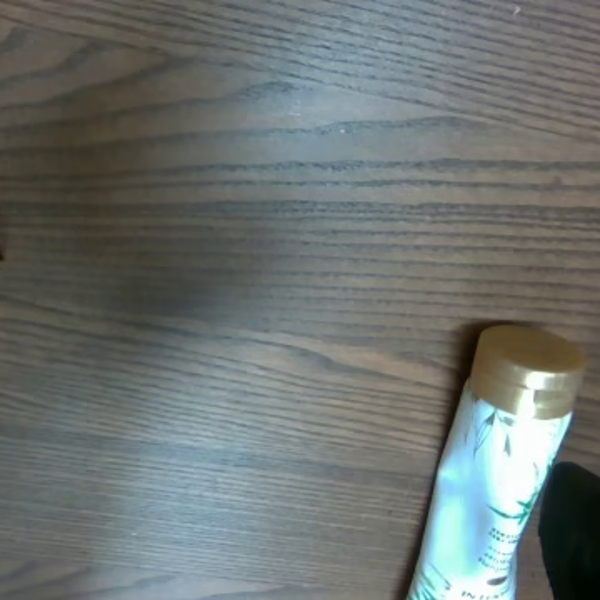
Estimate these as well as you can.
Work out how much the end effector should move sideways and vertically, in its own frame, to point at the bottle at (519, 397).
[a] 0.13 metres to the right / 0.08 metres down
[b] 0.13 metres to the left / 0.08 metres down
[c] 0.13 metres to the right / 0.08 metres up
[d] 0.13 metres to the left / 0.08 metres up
[a] 0.13 metres to the right / 0.08 metres down
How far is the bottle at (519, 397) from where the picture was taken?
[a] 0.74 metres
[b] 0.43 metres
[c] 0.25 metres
[c] 0.25 metres
